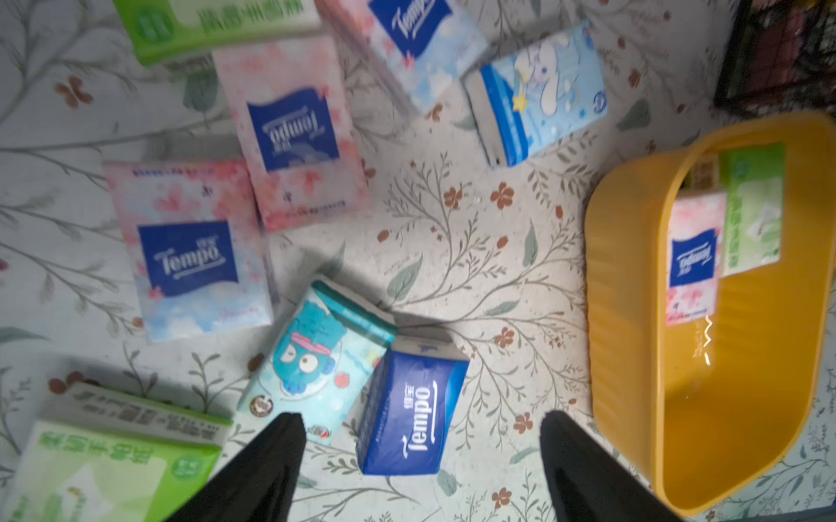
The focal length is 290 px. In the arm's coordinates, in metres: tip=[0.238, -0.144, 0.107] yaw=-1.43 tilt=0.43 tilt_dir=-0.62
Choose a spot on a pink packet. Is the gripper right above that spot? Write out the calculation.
Pink packet: pixel (280, 78)
Spot straight below the gripper: (380, 341)
Offset right in the picture ≈ -0.040 m
Offset up in the picture ≈ 0.118 m
Picture right, in the arm's axes = (cos(yaw), sin(yaw)) = (cos(-1.43), sin(-1.43)) = (0.140, -0.990)
Picture up, in the arm's axes = (-sin(yaw), cos(yaw)) = (0.990, 0.140)
Move = offset right × picture right + offset up × picture up = -0.040 × (0.140, -0.990) + 0.118 × (0.990, 0.140) = (0.111, 0.056) m
Goal = tip + move = (0.238, -0.144) + (0.111, 0.056) = (0.349, -0.088) m
Distance to move = √(0.111² + 0.056²) = 0.124 m
Lined up (within 0.02 m)? 0.124 ≥ 0.02, so no
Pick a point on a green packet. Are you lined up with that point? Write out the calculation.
Green packet: pixel (170, 28)
Spot straight below the gripper: (380, 341)
Offset right in the picture ≈ -0.078 m
Offset up in the picture ≈ 0.131 m
Picture right, in the arm's axes = (cos(yaw), sin(yaw)) = (cos(-1.43), sin(-1.43)) = (0.140, -0.990)
Picture up, in the arm's axes = (-sin(yaw), cos(yaw)) = (0.990, 0.140)
Move = offset right × picture right + offset up × picture up = -0.078 × (0.140, -0.990) + 0.131 × (0.990, 0.140) = (0.119, 0.096) m
Goal = tip + move = (0.238, -0.144) + (0.119, 0.096) = (0.357, -0.048) m
Distance to move = √(0.119² + 0.096²) = 0.153 m
Lined up (within 0.02 m)? 0.153 ≥ 0.02, so no
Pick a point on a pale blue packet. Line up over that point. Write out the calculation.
Pale blue packet: pixel (538, 96)
Spot straight below the gripper: (380, 341)
Offset right in the picture ≈ 0.091 m
Offset up in the picture ≈ 0.122 m
Picture right, in the arm's axes = (cos(yaw), sin(yaw)) = (cos(-1.43), sin(-1.43)) = (0.140, -0.990)
Picture up, in the arm's axes = (-sin(yaw), cos(yaw)) = (0.990, 0.140)
Move = offset right × picture right + offset up × picture up = 0.091 × (0.140, -0.990) + 0.122 × (0.990, 0.140) = (0.134, -0.073) m
Goal = tip + move = (0.238, -0.144) + (0.134, -0.073) = (0.372, -0.217) m
Distance to move = √(0.134² + (-0.073)²) = 0.153 m
Already lined up (within 0.02 m)? 0.153 ≥ 0.02, so no
